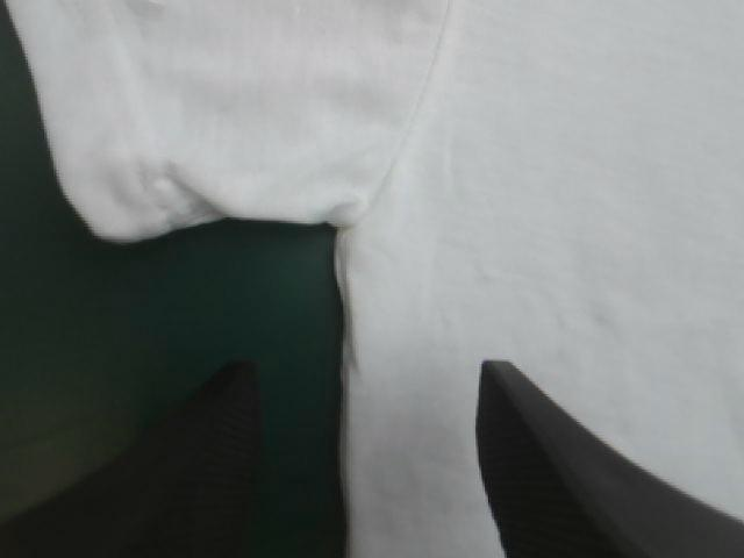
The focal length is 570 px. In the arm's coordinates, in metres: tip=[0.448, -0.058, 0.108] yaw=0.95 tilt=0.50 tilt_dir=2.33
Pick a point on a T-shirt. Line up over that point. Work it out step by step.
T-shirt: at (523, 167)
Where the gripper would land: (367, 392)
Gap right in the picture: about 0.043 m
Gap up in the picture: about 0.055 m
Picture right, in the arm's axes = (cos(yaw), sin(yaw)) = (cos(0.95), sin(0.95)) = (0.582, 0.813)
Picture up, in the arm's axes = (-sin(yaw), cos(yaw)) = (-0.813, 0.582)
Move = gap right * picture right + gap up * picture up = 0.043 * (0.582, 0.813) + 0.055 * (-0.813, 0.582) = (-0.020, 0.067) m
New position = tip + move = (0.448, -0.058) + (-0.020, 0.067) = (0.428, 0.009) m
Length of the move = sqrt((-0.020)^2 + 0.067^2) = 0.070 m
Lined up to begin with (within 0.02 m)? 0.070 >= 0.02, so no
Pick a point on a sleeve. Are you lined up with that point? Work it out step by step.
Sleeve: at (192, 111)
Where the gripper would land: (367, 392)
Gap right in the picture: about -0.039 m
Gap up in the picture: about 0.067 m
Picture right, in the arm's axes = (cos(yaw), sin(yaw)) = (cos(0.95), sin(0.95)) = (0.582, 0.813)
Picture up, in the arm's axes = (-sin(yaw), cos(yaw)) = (-0.813, 0.582)
Move = gap right * picture right + gap up * picture up = -0.039 * (0.582, 0.813) + 0.067 * (-0.813, 0.582) = (-0.077, 0.007) m
New position = tip + move = (0.448, -0.058) + (-0.077, 0.007) = (0.371, -0.051) m
Length of the move = sqrt((-0.077)^2 + 0.007^2) = 0.077 m
Lined up (within 0.02 m)? 0.077 >= 0.02, so no
